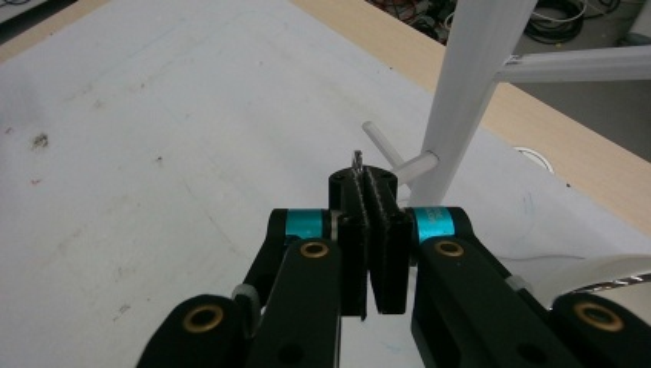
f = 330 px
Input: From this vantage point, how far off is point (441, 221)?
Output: ~84 mm
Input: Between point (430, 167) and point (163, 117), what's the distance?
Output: ~319 mm
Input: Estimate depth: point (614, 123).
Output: ~1075 mm
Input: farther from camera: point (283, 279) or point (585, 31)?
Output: Point (585, 31)
